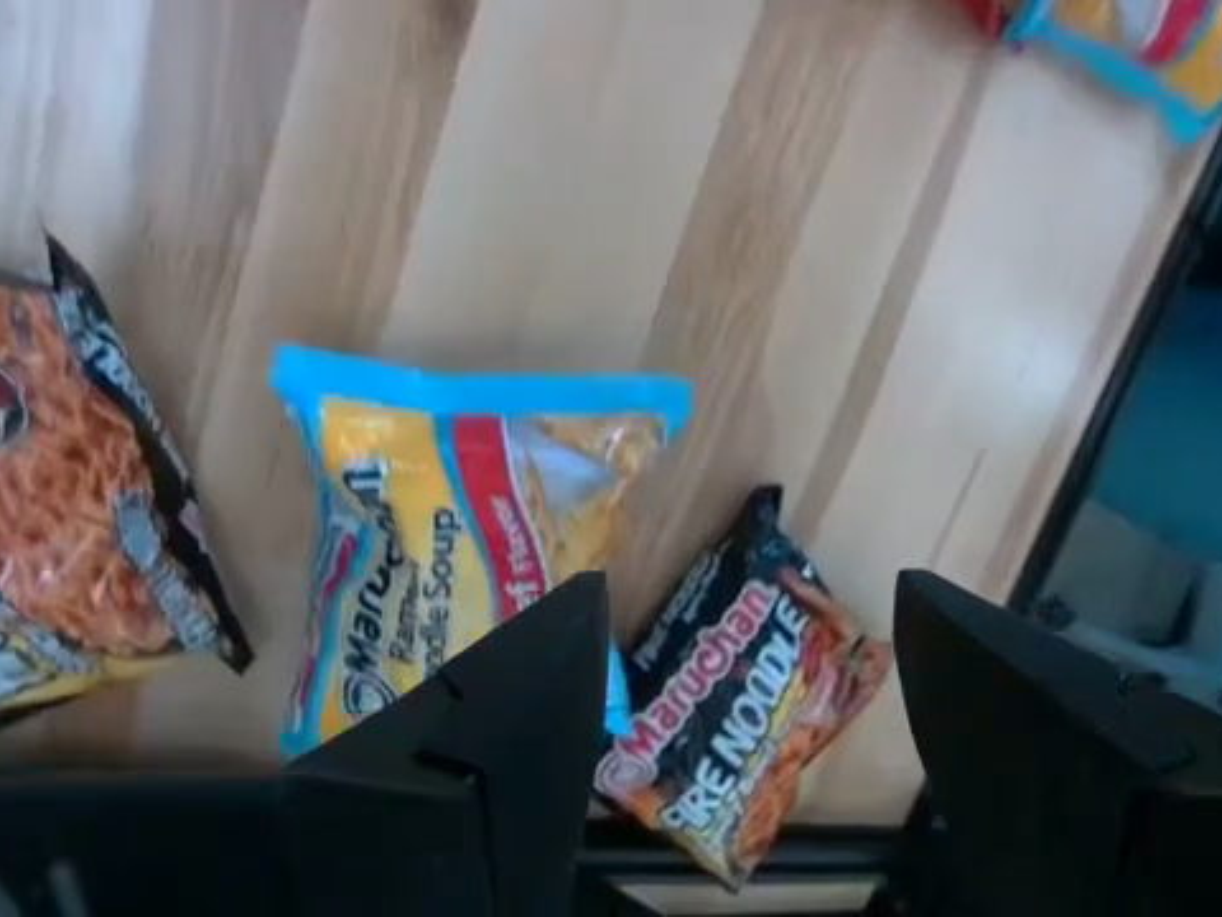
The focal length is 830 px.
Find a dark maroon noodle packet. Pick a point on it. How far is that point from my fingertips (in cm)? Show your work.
Where the fingertips would meet: pixel (750, 610), depth ≈ 11.0 cm
Dark maroon noodle packet: pixel (731, 709), depth ≈ 31.1 cm
Ahead = object depth − fingertip depth = 31.1 − 11.0 = 20.1 cm
Right of the fingertips ≈ 1.2 cm
Down from the fingertips ≈ 7.2 cm
Distance = √(ahead² + right² + down²) = √(20.1² + 1.2² + 7.2²) = 21.4 cm
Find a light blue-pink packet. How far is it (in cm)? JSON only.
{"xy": [449, 551], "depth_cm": 24.9}
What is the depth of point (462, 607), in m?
0.25
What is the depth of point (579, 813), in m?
0.09
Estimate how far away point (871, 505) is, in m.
0.37
